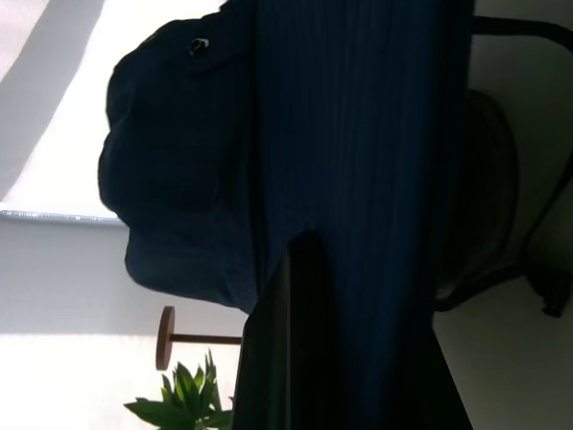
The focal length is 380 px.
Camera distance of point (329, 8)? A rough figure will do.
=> Around 8 centimetres.
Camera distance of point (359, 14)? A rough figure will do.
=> Around 7 centimetres.
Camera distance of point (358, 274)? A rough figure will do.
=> Around 6 centimetres.
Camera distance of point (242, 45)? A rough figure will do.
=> Around 17 centimetres.
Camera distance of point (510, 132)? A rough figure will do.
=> Around 23 centimetres.
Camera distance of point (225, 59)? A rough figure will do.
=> Around 17 centimetres.
